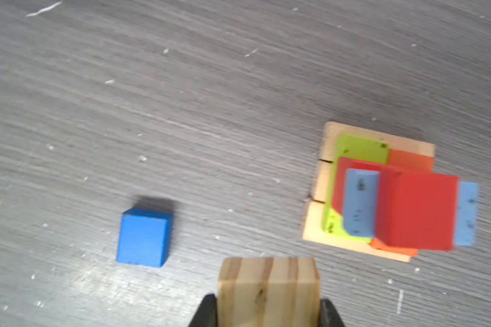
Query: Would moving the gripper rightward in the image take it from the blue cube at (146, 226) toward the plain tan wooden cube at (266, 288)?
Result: yes
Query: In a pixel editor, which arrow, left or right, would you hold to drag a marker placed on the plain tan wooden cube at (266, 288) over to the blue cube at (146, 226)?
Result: left
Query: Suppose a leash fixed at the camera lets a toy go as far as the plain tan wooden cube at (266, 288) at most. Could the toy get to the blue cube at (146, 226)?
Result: no
